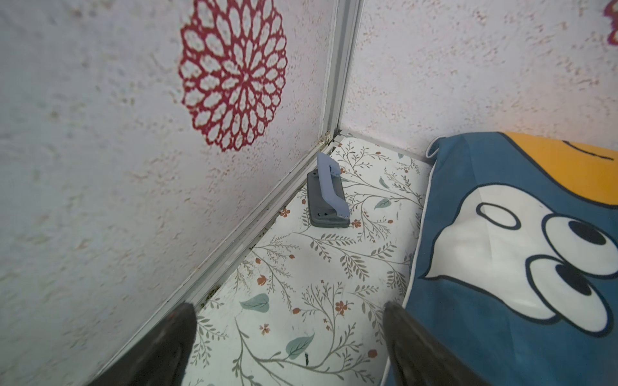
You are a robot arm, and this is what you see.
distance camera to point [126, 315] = 252 millimeters
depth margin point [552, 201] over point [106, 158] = 58 millimeters
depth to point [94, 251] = 193 millimeters
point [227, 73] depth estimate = 234 millimeters
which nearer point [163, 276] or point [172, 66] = Point [172, 66]
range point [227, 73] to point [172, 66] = 61 millimeters
